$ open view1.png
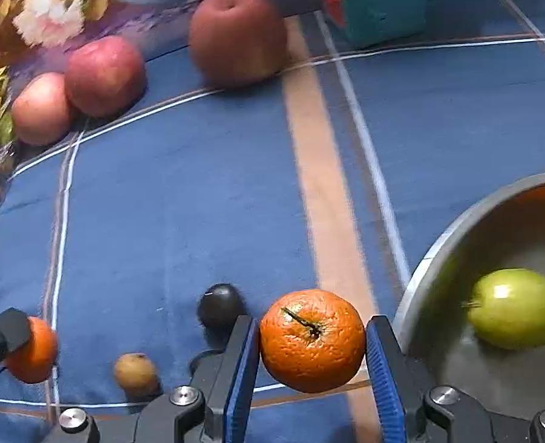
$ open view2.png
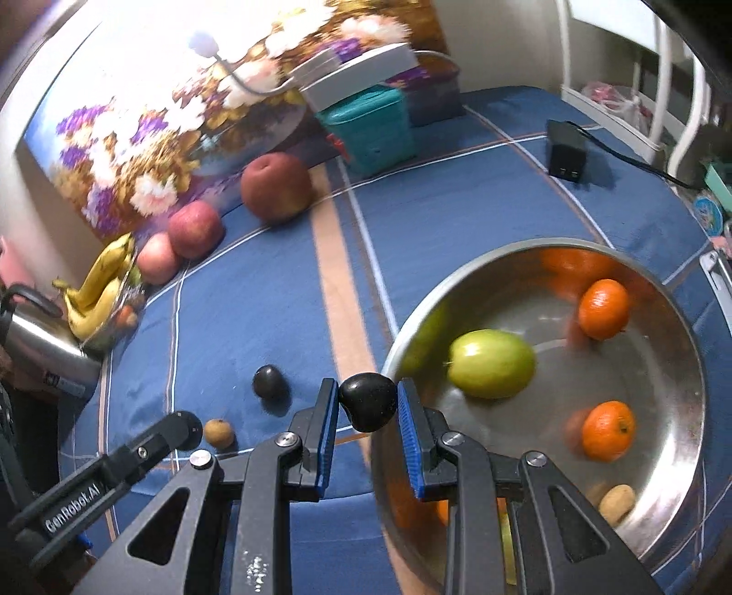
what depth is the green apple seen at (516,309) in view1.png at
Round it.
13 centimeters from the camera.
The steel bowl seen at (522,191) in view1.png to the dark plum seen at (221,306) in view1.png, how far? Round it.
They're about 17 centimeters apart.
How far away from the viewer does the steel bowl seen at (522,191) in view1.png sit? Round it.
I'd estimate 16 centimeters.
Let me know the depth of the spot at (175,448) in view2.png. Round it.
Approximately 11 centimeters.
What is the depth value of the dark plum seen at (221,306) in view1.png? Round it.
The depth is 19 centimeters.
